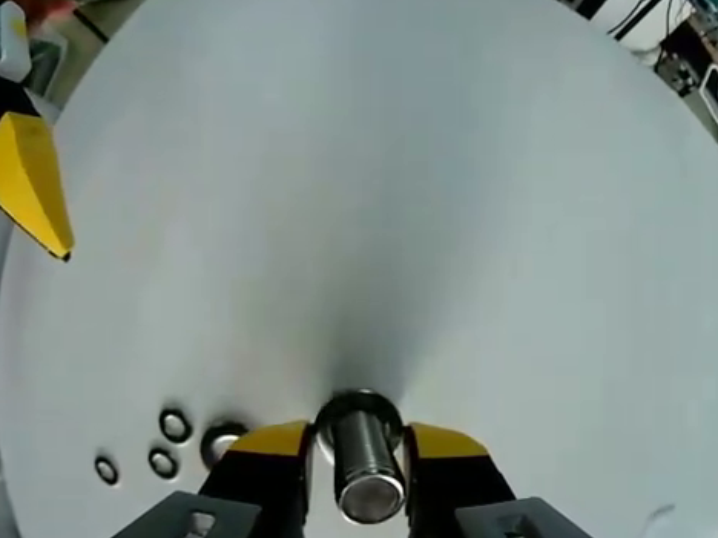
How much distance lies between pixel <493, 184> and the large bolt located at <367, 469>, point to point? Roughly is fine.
136 mm
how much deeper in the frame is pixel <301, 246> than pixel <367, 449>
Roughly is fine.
56 mm
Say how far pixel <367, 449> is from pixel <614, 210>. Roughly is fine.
193 mm
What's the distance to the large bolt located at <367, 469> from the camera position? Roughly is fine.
68 mm
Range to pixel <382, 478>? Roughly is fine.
66 mm
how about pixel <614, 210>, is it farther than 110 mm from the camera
Yes
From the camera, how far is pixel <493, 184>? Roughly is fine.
147 mm
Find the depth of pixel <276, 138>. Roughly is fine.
143 mm
